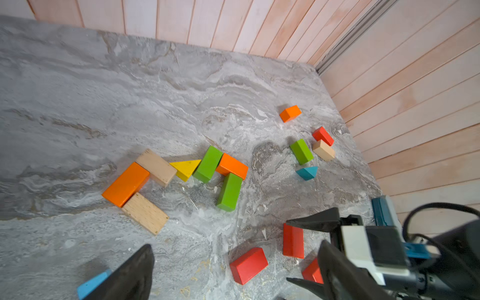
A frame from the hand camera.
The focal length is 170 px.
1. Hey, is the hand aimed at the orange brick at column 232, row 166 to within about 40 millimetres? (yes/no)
no
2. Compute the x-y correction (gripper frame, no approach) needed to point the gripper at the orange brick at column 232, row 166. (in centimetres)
left by 0.6 centimetres, down by 8.1 centimetres
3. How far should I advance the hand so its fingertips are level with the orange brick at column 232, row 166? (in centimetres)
21.8 centimetres
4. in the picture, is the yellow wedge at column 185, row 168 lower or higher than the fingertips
higher
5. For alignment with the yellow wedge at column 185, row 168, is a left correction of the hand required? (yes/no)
yes
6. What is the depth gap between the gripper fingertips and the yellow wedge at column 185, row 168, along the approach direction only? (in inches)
7.2 inches
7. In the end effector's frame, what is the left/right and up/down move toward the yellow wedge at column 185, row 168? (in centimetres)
left by 8.5 centimetres, down by 6.4 centimetres
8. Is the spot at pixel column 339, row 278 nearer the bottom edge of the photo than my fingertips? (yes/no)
yes
